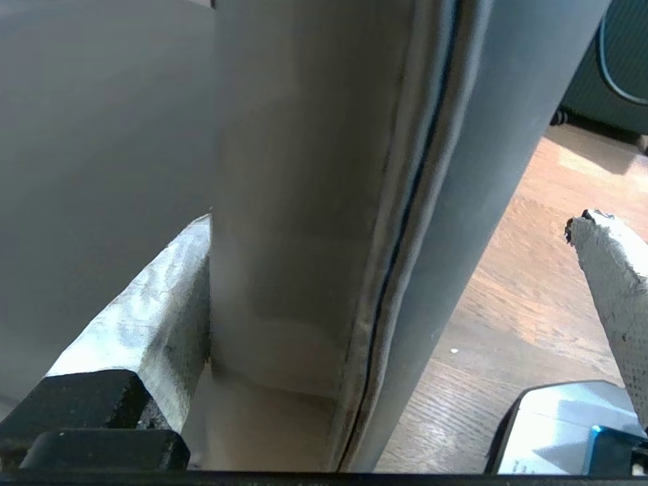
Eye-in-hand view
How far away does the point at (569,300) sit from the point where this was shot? Somewhere near 37.9 in.
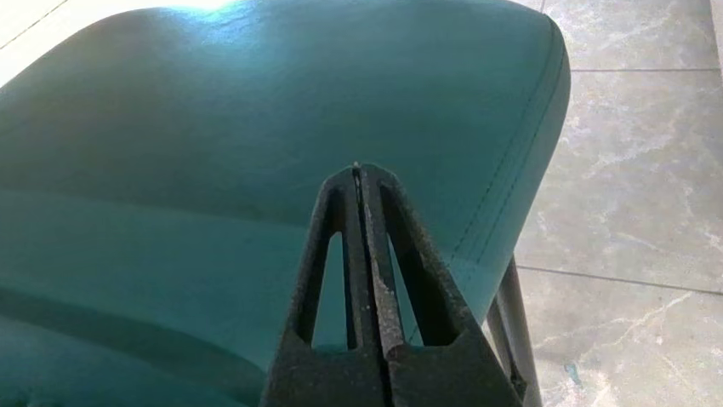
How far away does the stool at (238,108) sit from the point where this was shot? Somewhere near 11.8 in.
